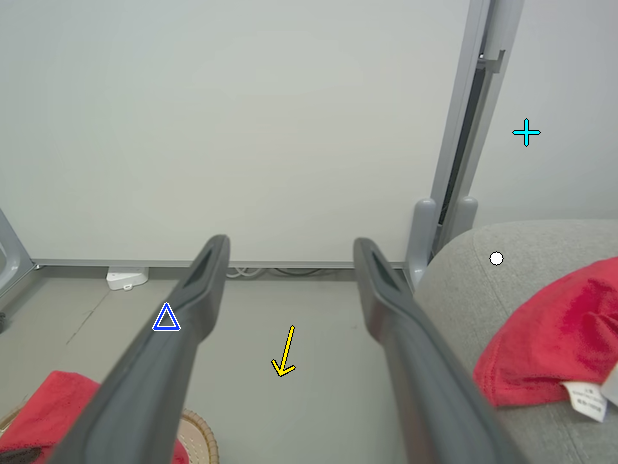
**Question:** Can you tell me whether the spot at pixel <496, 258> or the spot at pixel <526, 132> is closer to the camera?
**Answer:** the spot at pixel <496, 258>

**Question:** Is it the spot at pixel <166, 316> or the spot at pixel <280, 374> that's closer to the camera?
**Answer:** the spot at pixel <166, 316>

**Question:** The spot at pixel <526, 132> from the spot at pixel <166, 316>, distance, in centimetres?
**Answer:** 66.8cm

